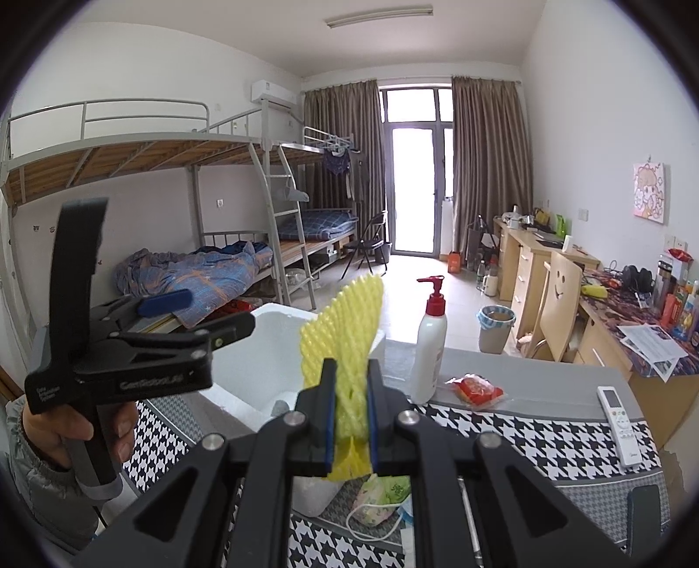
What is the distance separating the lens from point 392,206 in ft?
12.270

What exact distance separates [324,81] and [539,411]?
4.639 m

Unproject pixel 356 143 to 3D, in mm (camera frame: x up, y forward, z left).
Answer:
(2223, 3403, -88)

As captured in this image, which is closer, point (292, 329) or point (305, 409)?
point (305, 409)

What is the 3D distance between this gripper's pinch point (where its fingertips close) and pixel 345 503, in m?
0.224

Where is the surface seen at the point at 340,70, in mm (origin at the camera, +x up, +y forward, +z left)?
(3533, 3041, 156)

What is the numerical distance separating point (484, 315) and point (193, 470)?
1779mm

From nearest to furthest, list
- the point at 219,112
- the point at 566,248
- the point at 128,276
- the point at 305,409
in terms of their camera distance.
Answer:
the point at 305,409
the point at 566,248
the point at 128,276
the point at 219,112

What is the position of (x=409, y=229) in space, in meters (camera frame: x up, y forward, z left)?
(1.019, 3.844, -0.878)

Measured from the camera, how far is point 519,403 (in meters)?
0.348

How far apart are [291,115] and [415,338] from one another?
3620 mm

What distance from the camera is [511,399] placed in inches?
14.22

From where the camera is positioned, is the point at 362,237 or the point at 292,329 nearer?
the point at 292,329

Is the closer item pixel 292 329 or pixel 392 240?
pixel 292 329

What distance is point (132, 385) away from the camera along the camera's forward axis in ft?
0.301

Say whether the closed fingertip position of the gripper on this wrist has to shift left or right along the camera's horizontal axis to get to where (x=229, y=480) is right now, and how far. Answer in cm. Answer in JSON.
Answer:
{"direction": "left", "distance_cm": 3.5}

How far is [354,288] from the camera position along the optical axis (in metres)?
0.157

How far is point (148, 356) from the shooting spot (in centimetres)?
10.9

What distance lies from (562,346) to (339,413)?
1.143 metres

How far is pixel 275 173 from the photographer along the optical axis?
321.5 centimetres

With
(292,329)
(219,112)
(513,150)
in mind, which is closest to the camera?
(292,329)

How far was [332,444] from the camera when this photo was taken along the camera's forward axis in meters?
0.071

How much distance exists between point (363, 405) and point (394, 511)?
0.239 m

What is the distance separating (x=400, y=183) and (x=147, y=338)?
398.3 cm

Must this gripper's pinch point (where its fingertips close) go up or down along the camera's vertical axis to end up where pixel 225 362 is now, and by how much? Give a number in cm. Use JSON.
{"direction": "down", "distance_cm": 4.2}

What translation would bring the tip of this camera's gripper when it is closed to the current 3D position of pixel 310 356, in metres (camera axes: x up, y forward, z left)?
(0.002, 0.021, 0.024)

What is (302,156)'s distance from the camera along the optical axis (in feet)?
8.808
